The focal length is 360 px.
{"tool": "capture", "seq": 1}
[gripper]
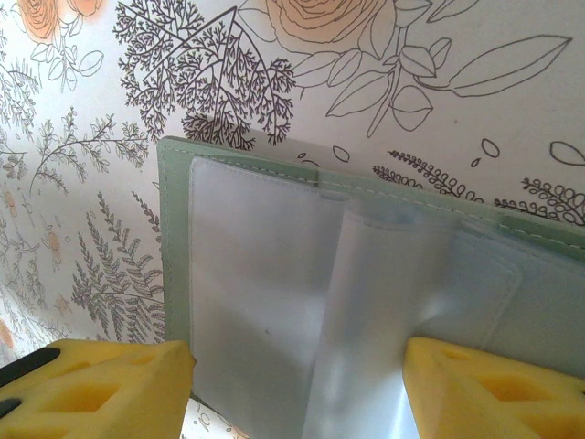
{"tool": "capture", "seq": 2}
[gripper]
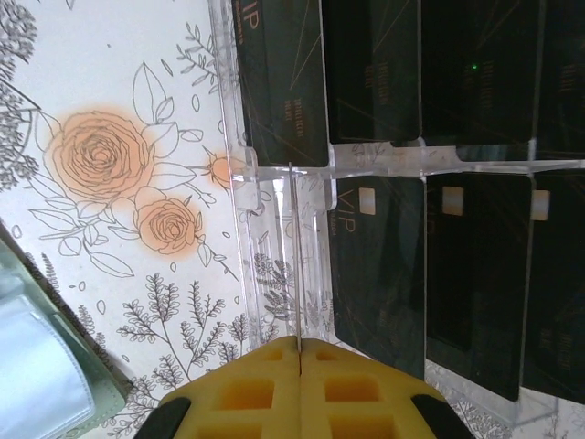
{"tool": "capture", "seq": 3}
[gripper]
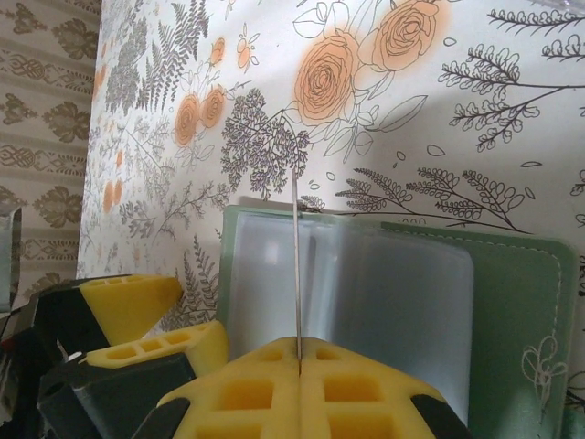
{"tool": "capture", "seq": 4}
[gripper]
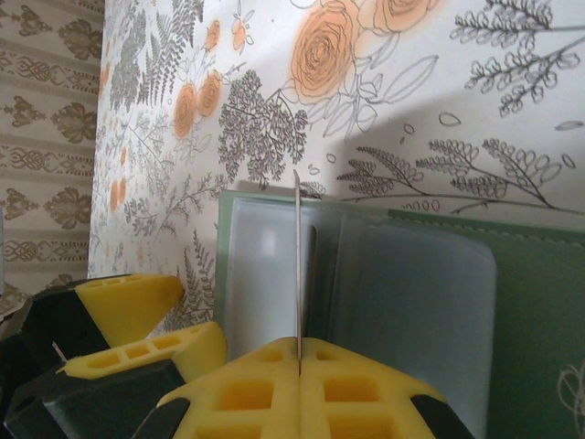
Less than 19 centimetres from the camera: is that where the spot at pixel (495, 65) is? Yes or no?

Yes.

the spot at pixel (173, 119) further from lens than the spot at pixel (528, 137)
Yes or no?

Yes.

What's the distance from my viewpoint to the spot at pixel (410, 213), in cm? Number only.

10.9

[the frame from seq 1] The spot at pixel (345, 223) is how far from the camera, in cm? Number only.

9.9

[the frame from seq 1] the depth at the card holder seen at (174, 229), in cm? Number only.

14.5

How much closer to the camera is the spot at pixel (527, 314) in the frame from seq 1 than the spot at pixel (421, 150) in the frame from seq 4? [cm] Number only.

2.6

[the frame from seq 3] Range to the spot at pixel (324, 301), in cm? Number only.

14.5

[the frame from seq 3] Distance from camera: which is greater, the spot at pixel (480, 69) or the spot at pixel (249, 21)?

spot at pixel (249, 21)

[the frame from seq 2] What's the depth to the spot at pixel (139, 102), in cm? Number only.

15.7

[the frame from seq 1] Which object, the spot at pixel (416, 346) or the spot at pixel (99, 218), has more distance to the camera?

spot at pixel (99, 218)

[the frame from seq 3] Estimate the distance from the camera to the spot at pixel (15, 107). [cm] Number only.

54.3

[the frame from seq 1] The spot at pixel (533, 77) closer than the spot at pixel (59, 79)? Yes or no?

Yes.

